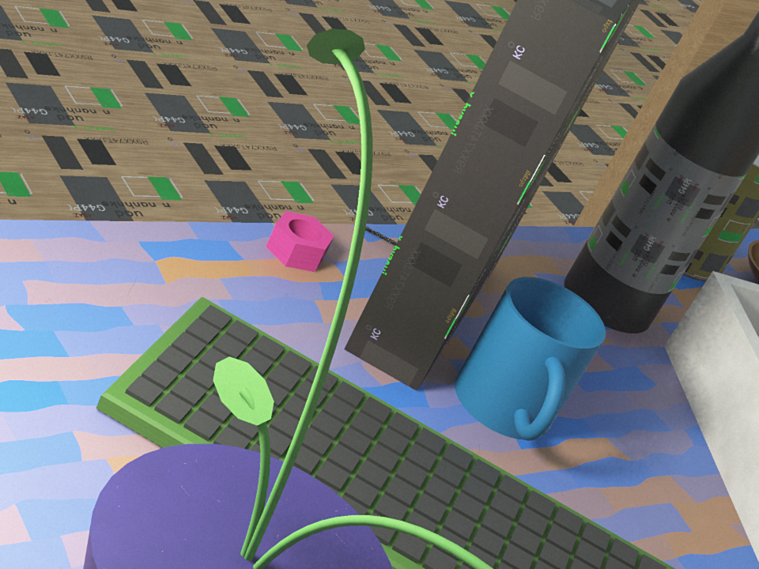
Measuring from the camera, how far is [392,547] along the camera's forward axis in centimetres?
79.6

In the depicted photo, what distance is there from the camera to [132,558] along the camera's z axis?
56.9 cm

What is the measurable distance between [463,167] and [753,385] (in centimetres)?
28.2

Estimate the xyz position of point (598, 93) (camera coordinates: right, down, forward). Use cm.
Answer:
(60.3, -52.7, 402.0)

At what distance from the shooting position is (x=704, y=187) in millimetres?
1045

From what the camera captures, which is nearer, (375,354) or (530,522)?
(530,522)

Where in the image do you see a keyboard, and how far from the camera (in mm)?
(358, 453), 846 mm

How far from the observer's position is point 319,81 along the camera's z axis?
338.5cm

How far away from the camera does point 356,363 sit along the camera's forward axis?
0.945 meters

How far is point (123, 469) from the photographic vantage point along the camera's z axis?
606mm

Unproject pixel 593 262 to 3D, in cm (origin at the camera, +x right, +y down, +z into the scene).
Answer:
(16.2, -1.6, 110.6)

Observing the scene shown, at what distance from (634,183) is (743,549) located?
0.280 metres

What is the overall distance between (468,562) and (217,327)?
1.319ft

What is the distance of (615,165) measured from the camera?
8.412 ft

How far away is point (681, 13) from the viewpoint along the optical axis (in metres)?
4.912

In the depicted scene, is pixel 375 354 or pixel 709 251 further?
pixel 709 251

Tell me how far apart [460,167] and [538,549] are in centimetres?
22.9

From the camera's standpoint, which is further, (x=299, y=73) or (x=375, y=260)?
(x=299, y=73)
